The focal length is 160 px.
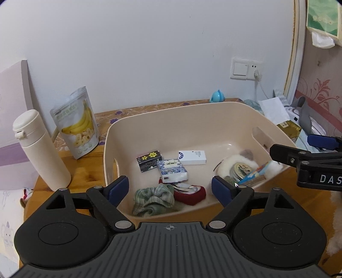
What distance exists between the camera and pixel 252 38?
0.498 metres

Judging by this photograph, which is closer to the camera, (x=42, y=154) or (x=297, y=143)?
(x=42, y=154)

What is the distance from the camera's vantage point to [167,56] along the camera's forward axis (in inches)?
19.53

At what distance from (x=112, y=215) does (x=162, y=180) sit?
8.23 inches

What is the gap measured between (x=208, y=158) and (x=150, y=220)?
24.8cm

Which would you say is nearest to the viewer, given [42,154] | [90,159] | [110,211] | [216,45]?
[110,211]

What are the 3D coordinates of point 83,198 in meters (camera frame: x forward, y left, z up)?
(0.083, 0.054, -0.036)

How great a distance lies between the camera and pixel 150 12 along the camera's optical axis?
15.21 inches

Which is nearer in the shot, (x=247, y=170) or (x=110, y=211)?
(x=110, y=211)

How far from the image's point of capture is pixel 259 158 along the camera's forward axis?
30.3cm

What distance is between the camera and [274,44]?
52.1 centimetres

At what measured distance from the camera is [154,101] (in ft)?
1.931

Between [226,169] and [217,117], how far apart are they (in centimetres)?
12.2

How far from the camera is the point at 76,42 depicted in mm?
382

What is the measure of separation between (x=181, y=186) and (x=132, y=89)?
0.411m

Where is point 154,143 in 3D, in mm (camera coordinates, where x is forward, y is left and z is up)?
(336, 34, -7)

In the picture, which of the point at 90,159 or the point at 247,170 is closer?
the point at 247,170

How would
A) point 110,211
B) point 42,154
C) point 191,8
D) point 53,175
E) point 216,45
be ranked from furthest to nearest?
1. point 216,45
2. point 191,8
3. point 53,175
4. point 42,154
5. point 110,211

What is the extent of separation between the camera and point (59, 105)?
0.291m

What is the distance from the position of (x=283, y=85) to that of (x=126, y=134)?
851 millimetres

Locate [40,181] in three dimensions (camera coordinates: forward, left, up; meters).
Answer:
(0.295, 0.329, -0.107)

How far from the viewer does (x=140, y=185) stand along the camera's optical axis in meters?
0.306

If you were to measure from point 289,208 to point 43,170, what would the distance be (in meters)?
0.364
